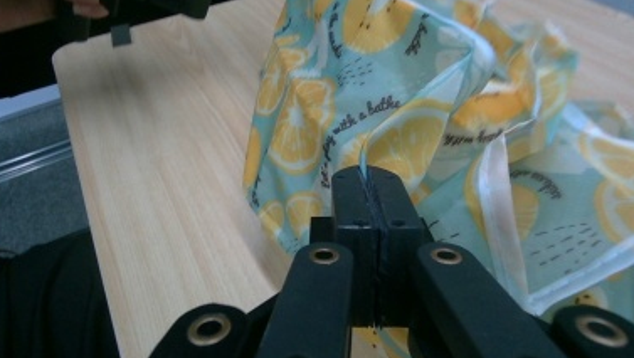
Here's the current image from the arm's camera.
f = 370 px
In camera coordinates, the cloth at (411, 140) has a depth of 11.6 cm.
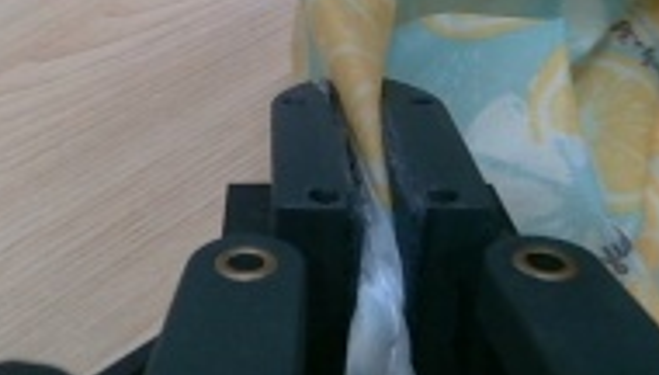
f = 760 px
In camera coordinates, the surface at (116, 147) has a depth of 22.4 cm.
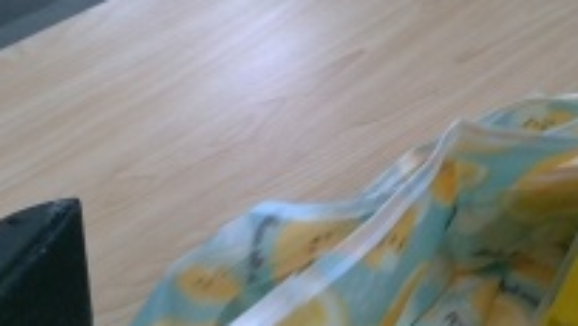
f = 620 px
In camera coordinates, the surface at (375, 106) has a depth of 38.9 cm.
